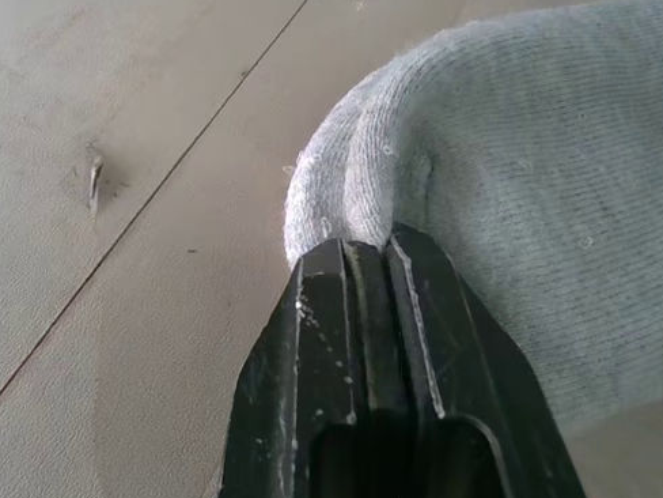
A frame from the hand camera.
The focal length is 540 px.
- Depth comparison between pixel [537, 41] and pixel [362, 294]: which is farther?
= pixel [537, 41]
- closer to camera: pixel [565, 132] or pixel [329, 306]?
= pixel [329, 306]
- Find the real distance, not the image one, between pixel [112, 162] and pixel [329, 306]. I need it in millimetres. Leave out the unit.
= 80
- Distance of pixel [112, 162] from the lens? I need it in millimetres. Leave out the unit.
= 122
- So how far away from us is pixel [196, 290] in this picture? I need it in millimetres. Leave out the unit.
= 112
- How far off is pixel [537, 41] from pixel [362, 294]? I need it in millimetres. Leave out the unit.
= 72
